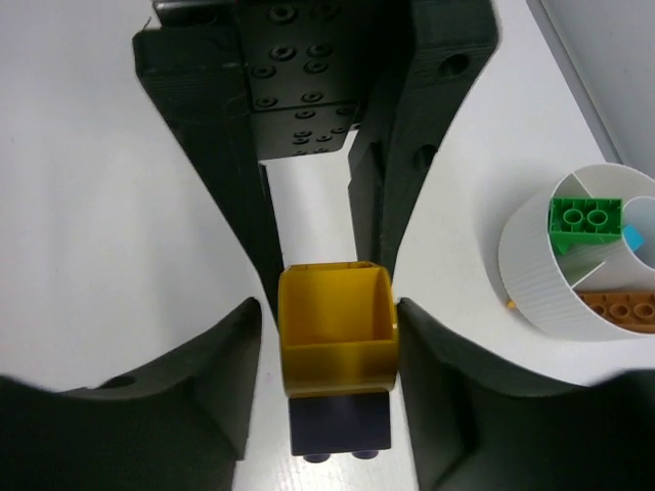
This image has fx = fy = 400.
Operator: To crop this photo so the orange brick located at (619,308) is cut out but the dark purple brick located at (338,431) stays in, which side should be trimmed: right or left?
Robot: Right.
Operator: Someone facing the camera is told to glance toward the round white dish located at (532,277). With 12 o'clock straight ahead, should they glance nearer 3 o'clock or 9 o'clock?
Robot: 9 o'clock.
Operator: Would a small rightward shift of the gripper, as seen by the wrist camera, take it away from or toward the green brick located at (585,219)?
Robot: Toward.
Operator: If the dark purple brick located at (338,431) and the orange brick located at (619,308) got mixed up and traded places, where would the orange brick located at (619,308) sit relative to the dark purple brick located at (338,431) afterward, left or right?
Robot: Left.
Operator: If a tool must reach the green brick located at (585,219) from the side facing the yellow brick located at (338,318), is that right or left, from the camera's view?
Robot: Left.
